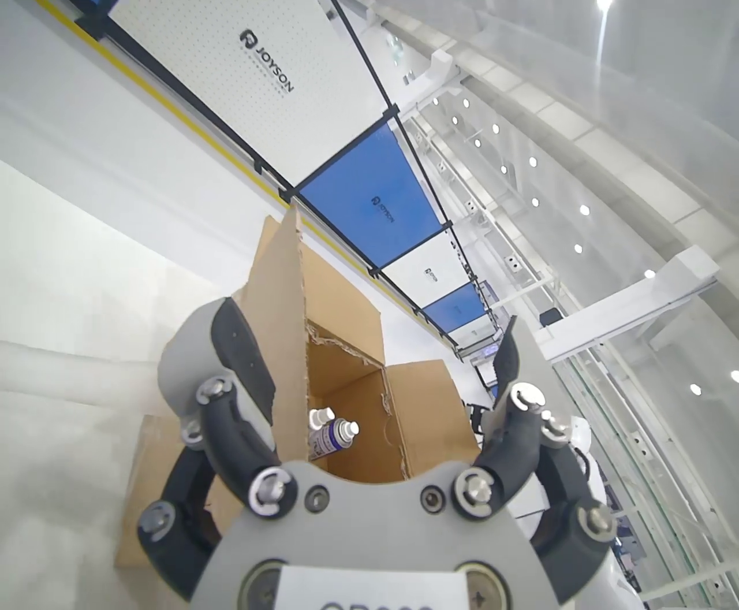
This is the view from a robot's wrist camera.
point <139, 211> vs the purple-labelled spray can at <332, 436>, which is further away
point <139, 211>
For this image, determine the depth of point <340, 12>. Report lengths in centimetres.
roughly 154.5cm
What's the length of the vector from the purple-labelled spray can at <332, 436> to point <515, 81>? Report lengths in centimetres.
roughly 1028.1cm
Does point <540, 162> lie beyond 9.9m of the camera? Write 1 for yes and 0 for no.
0
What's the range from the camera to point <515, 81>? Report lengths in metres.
roughly 7.347m
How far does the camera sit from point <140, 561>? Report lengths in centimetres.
roughly 21.3cm
